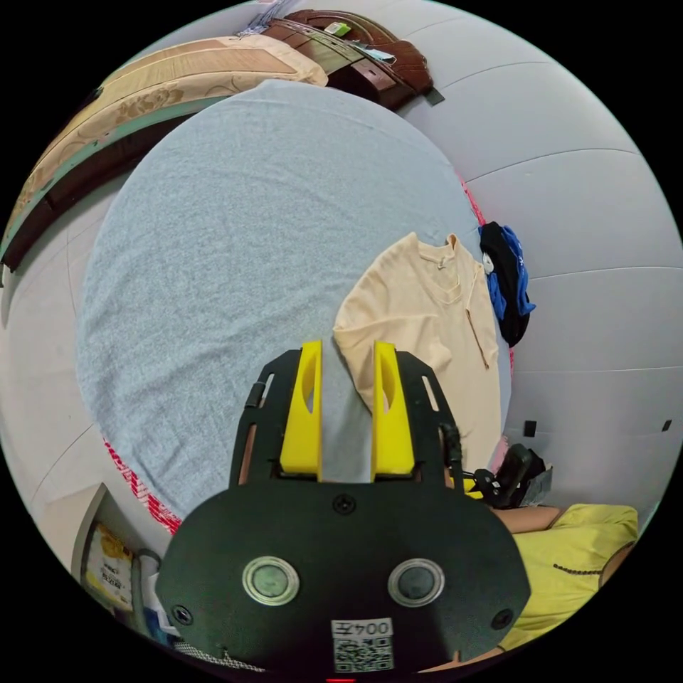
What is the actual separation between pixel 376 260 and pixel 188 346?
0.25m

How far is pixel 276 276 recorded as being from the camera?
19.2 centimetres

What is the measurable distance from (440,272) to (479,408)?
1.399 ft

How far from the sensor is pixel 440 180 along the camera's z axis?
1.576ft

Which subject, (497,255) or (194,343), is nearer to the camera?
(194,343)

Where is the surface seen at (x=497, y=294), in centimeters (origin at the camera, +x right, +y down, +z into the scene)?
(60.1, -21.1, 63.3)

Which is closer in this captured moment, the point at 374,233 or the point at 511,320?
the point at 374,233

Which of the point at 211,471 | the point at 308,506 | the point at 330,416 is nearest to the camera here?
the point at 308,506

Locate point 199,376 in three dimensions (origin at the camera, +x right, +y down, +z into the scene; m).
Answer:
(-0.127, 0.025, 0.147)

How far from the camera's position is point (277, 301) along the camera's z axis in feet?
0.63

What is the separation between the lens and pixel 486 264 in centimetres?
62.2

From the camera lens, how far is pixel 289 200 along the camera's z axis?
19.8cm

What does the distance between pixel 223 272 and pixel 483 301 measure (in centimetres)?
68.8

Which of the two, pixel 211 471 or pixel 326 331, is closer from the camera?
pixel 211 471

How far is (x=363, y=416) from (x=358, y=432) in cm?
2.2

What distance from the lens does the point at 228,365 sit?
6.45 inches

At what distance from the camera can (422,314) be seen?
333mm

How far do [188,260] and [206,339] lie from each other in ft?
0.25

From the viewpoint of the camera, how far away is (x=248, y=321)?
6.90 inches

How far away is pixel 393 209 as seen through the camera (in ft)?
1.02

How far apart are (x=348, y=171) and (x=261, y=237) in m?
0.21

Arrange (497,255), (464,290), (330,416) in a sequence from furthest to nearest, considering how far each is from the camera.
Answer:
1. (497,255)
2. (464,290)
3. (330,416)

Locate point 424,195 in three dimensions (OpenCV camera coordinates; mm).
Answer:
(201, -383, 393)
